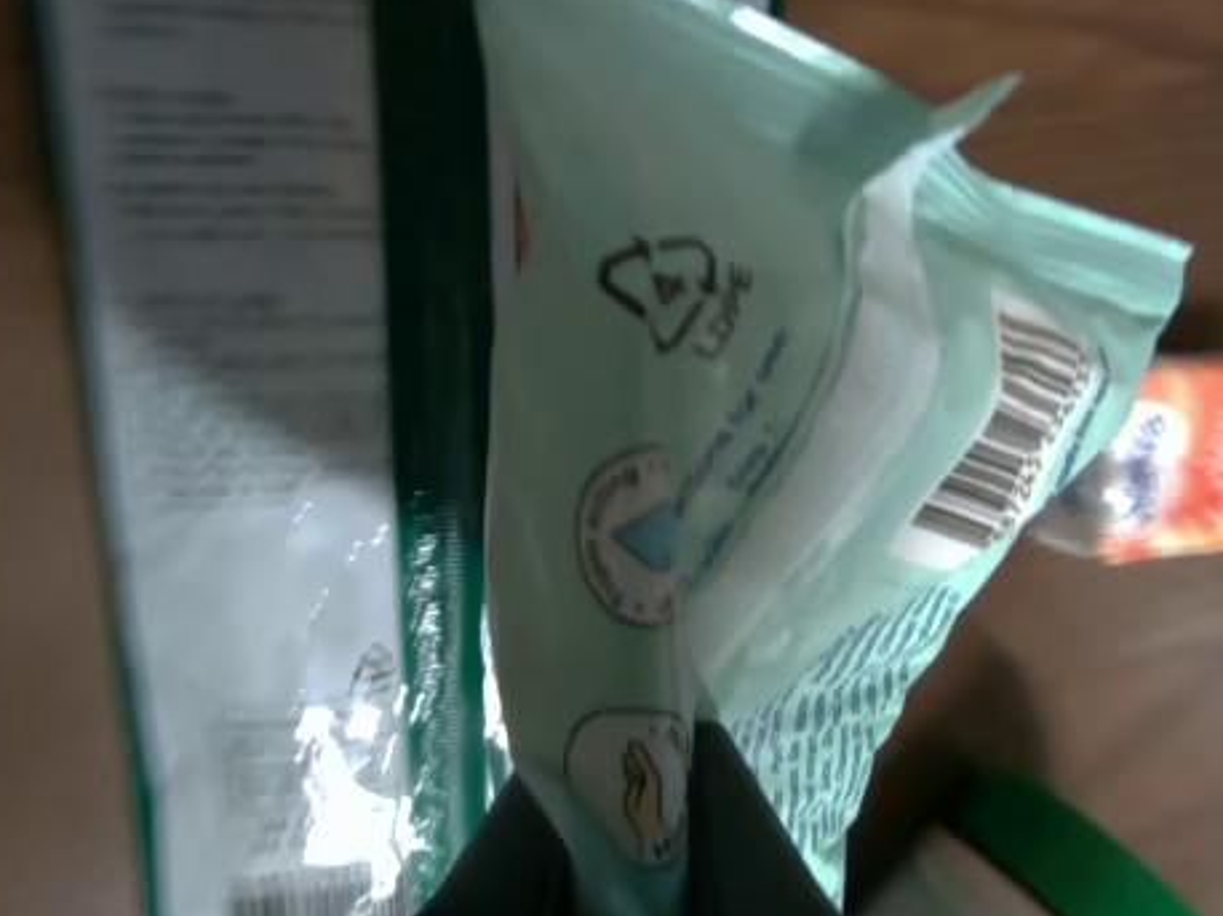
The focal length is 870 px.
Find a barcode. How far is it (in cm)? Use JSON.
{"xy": [313, 906], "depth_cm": 17.9}
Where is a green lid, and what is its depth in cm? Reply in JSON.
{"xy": [1013, 821], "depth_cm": 22.1}
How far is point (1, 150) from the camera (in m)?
0.145
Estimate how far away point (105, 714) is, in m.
0.169
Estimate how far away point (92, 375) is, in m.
0.152
